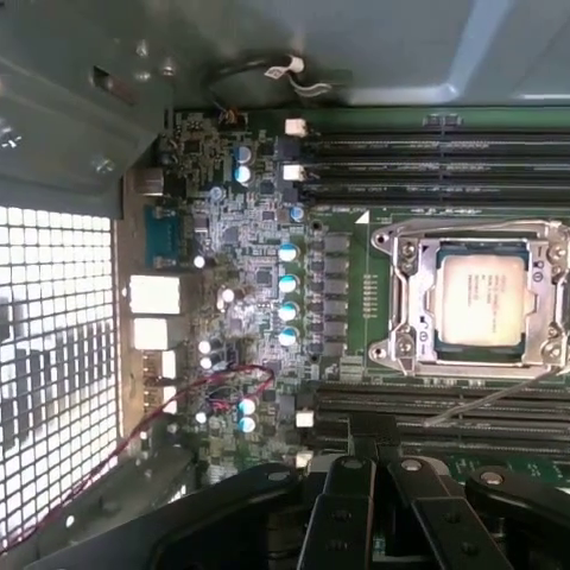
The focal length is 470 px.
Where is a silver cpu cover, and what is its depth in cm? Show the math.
Pixel: (479, 297)
Endpoints: (390, 296), (568, 301)
Span in pixels = sqrt((568 - 390)^2 + (301 - 296)^2) = 178 px
Real span: about 8.2 cm
Distance from the camera = focal length * real span / span in pixels = 470 * 8.2 / 178 = 21.7 cm
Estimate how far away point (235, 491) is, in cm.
10.4
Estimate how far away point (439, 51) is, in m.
0.170
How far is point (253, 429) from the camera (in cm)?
23.4
